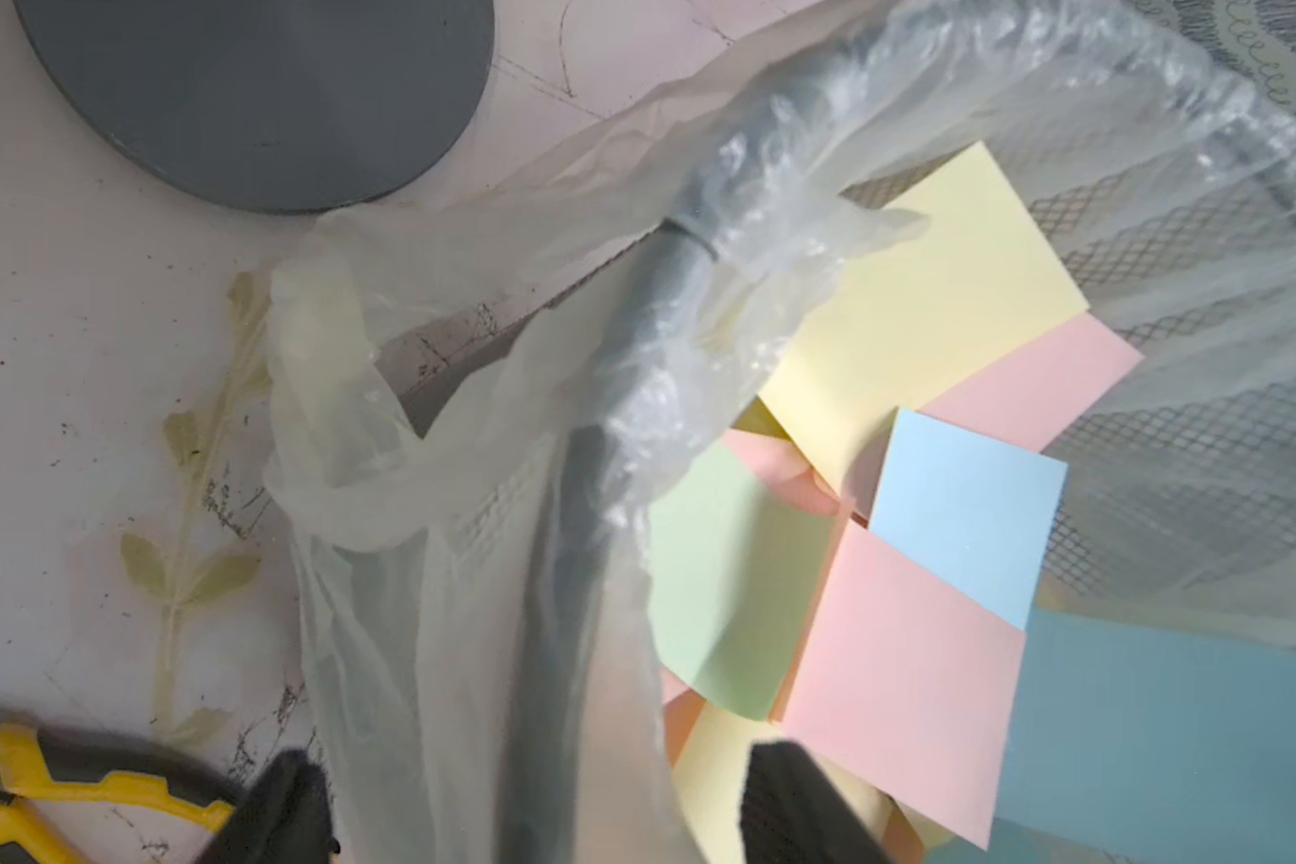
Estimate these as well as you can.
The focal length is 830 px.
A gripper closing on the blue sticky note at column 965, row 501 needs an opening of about 3 cm.
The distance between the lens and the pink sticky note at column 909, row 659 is 19 cm.
